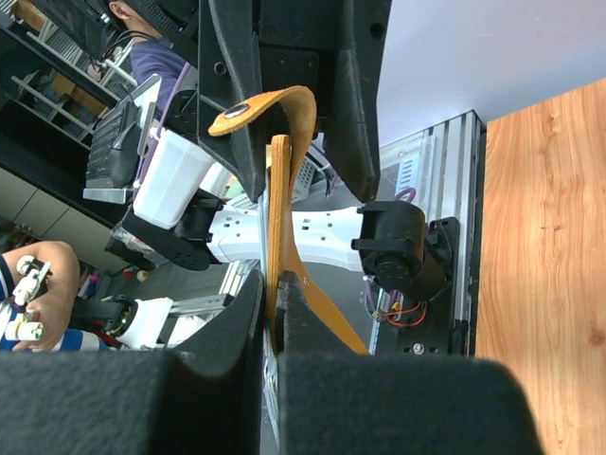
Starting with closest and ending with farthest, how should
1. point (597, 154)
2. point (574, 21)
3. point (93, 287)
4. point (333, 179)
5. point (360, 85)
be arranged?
point (360, 85)
point (597, 154)
point (574, 21)
point (333, 179)
point (93, 287)

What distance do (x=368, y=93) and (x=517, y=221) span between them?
1.349 ft

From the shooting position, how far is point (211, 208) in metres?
0.516

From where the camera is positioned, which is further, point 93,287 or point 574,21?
point 93,287

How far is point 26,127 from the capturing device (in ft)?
12.401

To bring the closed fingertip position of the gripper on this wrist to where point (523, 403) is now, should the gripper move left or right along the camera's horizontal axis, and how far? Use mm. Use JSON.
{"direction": "right", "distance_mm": 27}

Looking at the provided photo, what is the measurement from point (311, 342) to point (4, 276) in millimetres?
1035

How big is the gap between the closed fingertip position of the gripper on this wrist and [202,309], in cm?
81.5

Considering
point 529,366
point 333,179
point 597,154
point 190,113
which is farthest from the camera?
point 333,179

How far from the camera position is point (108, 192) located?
0.663 m

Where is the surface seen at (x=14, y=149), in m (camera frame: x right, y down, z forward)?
(-2.571, -0.696, 3.527)

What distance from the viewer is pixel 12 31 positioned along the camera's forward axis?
3.440 metres

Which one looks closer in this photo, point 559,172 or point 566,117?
point 559,172

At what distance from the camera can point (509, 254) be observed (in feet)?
1.601

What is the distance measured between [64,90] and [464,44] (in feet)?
14.273

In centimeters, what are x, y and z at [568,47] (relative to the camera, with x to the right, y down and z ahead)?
(35.2, -23.8, 54.2)

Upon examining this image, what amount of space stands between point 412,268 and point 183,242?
27.1cm

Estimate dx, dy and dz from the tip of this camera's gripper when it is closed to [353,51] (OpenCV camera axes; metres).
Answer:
(0.031, -0.094, 0.025)

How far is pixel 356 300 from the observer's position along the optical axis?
623mm

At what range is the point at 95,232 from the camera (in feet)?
13.017

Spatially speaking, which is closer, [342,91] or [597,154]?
[342,91]

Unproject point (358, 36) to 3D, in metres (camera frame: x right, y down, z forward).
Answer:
(0.024, -0.082, 0.175)

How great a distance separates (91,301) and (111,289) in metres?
3.656

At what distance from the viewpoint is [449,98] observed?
659mm

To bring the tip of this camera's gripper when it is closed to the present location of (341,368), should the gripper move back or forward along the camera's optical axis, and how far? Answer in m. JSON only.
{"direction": "back", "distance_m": 0.115}

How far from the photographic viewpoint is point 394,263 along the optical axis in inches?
17.15

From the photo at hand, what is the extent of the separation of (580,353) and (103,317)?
3.173 ft
